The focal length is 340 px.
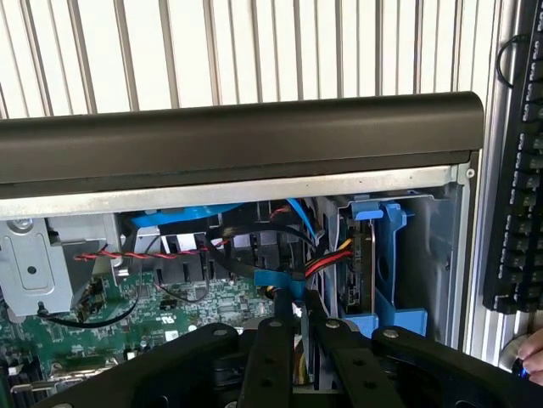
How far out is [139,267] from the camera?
0.334 m

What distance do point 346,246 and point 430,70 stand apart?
9.65 inches

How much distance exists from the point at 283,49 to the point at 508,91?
240 mm

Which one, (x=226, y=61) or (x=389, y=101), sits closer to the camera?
(x=389, y=101)

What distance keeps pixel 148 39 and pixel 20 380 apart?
14.43 inches

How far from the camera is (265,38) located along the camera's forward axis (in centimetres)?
31.9

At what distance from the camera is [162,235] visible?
0.805 ft

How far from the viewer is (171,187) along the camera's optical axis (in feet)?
0.560

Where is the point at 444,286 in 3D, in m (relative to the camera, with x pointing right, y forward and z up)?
(0.113, 0.216, -0.051)

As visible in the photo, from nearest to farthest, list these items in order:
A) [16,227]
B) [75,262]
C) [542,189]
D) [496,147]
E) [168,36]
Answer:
[16,227]
[75,262]
[168,36]
[542,189]
[496,147]

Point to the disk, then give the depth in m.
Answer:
(362, 268), 0.209 m

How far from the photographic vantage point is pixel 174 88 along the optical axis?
323 mm

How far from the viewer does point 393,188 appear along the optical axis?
0.180 meters

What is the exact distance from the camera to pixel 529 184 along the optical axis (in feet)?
1.088

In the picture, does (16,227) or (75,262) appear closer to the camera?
(16,227)

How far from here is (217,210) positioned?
184 millimetres

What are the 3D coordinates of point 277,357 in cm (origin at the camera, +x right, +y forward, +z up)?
(0.2, 8.7, -3.9)

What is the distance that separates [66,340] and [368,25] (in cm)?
44.6
